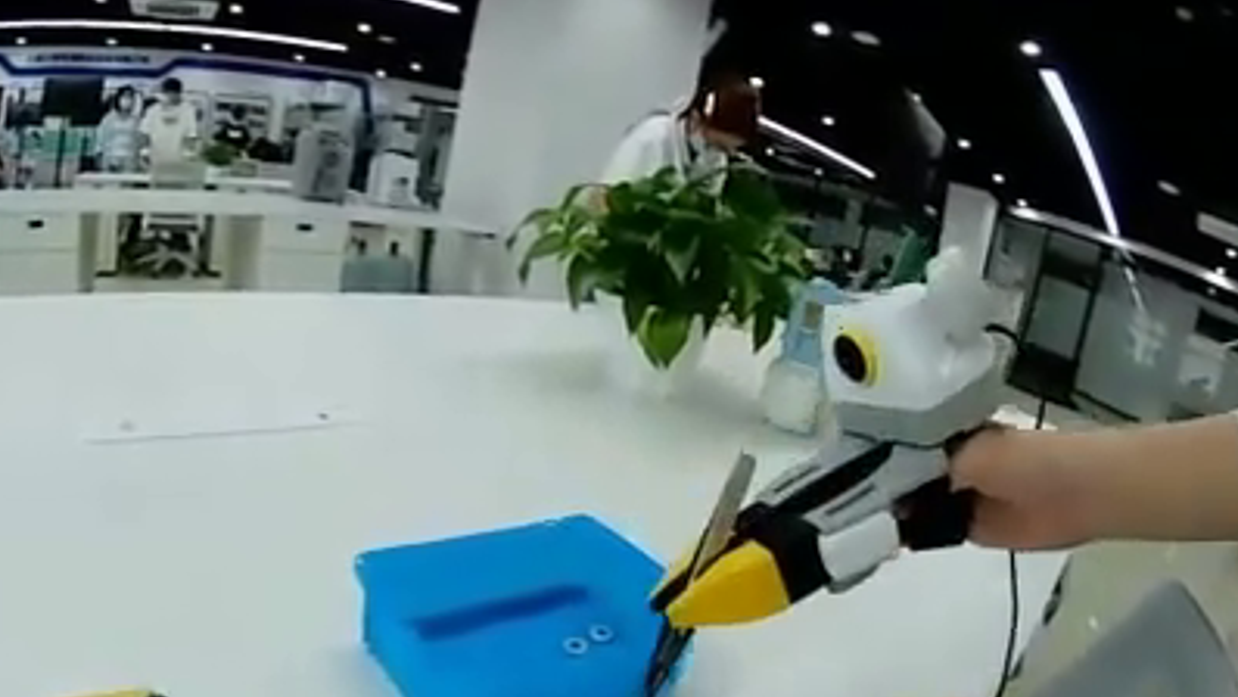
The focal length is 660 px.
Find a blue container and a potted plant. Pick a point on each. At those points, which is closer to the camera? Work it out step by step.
Blue container: pixel (511, 633), depth: about 36.9 cm
Potted plant: pixel (698, 250), depth: about 76.1 cm
Compare the depths: 36.9 < 76.1
Answer: blue container
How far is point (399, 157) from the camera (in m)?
3.414
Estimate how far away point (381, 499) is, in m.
0.500
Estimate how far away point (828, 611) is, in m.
0.441
